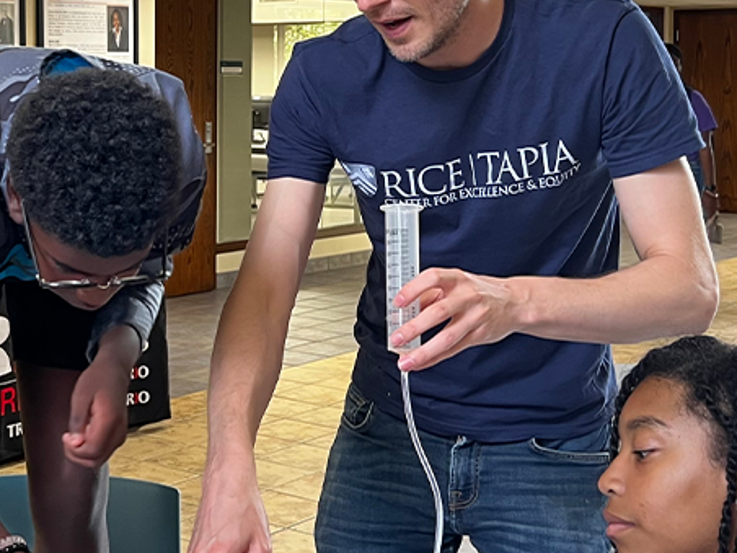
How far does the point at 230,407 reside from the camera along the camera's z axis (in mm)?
1965

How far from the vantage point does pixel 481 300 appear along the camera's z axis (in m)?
1.66

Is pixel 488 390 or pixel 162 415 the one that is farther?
pixel 162 415

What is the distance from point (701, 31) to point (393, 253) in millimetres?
17773

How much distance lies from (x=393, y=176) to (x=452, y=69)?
167 millimetres

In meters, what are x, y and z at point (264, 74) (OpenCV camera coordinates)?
(-0.82, -1.59, 11.73)

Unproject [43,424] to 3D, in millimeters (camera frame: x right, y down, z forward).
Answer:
(-536, 245, 2411)

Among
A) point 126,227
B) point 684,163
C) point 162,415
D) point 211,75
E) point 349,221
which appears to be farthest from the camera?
point 349,221

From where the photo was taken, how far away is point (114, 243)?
174cm

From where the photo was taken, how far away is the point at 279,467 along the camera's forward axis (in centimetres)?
631

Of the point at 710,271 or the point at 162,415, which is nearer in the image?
the point at 710,271

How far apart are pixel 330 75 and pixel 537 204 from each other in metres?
0.35

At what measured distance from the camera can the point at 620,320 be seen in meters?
1.88

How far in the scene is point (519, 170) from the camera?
2.05m

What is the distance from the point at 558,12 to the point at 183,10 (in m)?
9.02

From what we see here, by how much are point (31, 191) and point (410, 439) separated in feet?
2.29

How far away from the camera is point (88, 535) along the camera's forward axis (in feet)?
7.98

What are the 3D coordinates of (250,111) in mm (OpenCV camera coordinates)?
(-912, -1268, 11443)

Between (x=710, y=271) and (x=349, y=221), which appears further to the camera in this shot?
(x=349, y=221)

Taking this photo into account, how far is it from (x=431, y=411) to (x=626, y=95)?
509 millimetres

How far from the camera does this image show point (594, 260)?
2170 millimetres

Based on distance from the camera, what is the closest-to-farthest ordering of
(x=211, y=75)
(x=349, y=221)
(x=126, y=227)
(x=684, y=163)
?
(x=126, y=227)
(x=684, y=163)
(x=211, y=75)
(x=349, y=221)

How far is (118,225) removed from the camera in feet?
5.67
